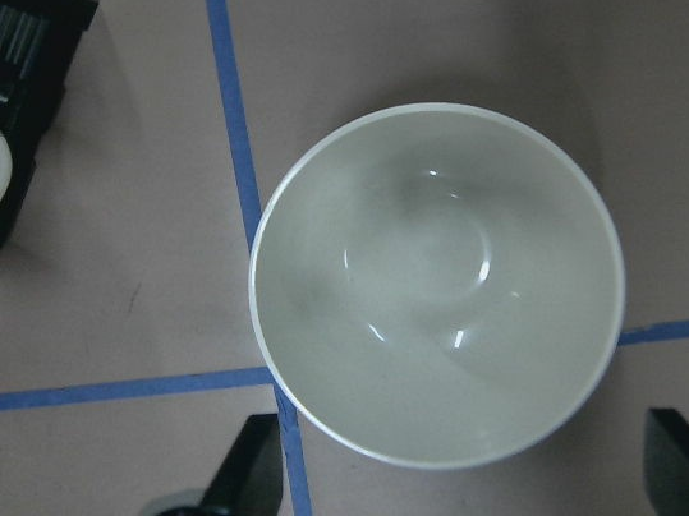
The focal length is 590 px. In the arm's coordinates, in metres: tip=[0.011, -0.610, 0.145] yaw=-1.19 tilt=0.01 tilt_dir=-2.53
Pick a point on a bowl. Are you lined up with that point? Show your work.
Bowl: pixel (439, 273)
Going straight down, the gripper lands at: (437, 285)
Error right in the image ~ 0.001 m
Error up in the image ~ 0.006 m
Image right, in the arm's axes = (cos(yaw), sin(yaw)) = (cos(-1.19), sin(-1.19)) = (0.372, -0.928)
Image up, in the arm's axes = (-sin(yaw), cos(yaw)) = (0.928, 0.372)
Move = error right * image right + error up * image up = 0.001 * (0.372, -0.928) + 0.006 * (0.928, 0.372) = (0.006, 0.001) m
Target = tip + move = (0.011, -0.610) + (0.006, 0.001) = (0.017, -0.609) m
Length of the move = sqrt(0.006**2 + 0.001**2) = 0.006 m
Lined up (within 0.02 m)? 0.006 < 0.02, so yes
